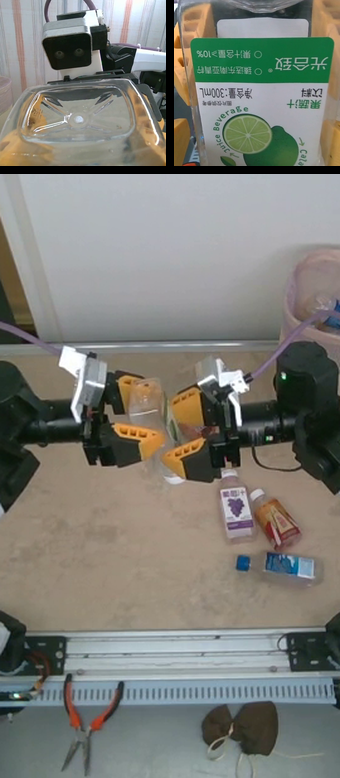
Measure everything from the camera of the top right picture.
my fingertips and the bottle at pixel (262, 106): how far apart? Estimated at 3.3 cm.
